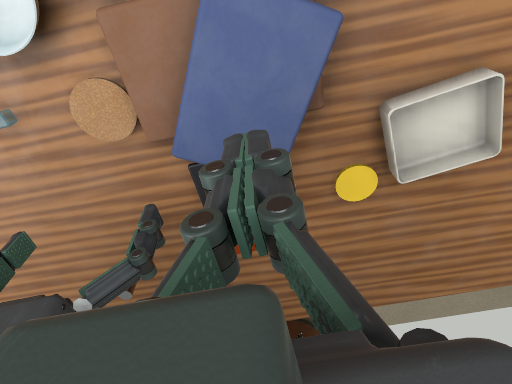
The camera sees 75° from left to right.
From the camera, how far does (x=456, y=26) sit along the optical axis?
0.374 m

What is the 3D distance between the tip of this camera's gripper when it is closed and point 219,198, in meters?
0.047

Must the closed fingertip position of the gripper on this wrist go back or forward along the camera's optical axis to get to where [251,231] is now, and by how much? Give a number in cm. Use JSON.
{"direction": "back", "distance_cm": 4.6}

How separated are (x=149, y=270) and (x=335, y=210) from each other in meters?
0.311

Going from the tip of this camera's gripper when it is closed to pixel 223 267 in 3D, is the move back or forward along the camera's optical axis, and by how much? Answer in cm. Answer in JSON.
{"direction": "back", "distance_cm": 5.4}

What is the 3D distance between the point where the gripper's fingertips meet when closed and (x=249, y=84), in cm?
18.8

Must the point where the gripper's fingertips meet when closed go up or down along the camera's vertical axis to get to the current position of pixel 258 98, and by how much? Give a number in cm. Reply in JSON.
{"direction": "up", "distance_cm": 8.3}

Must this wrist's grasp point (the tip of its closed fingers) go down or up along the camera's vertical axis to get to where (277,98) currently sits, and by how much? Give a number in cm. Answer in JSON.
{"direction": "up", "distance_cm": 8.3}

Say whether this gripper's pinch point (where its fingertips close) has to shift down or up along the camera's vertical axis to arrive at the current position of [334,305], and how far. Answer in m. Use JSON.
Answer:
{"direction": "down", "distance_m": 0.039}

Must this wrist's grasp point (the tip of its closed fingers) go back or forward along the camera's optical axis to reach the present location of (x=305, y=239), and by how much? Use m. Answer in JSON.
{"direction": "back", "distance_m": 0.075}

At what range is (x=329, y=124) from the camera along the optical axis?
1.423 ft

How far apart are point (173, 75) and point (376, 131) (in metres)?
0.265

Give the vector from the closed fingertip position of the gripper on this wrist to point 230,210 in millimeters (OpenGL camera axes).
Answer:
(-6, -20, 53)

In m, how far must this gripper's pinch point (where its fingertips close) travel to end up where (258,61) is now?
0.189

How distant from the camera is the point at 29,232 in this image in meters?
0.520

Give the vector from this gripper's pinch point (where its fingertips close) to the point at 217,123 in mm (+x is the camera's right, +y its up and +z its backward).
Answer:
(-38, 60, -184)

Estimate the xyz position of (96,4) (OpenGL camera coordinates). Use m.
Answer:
(-0.169, 0.199, -0.354)

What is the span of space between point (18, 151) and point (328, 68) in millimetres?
416

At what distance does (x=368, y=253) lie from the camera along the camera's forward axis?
0.560m

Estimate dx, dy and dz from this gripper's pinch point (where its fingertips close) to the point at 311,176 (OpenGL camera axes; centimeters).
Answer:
(8.2, 0.9, -30.4)
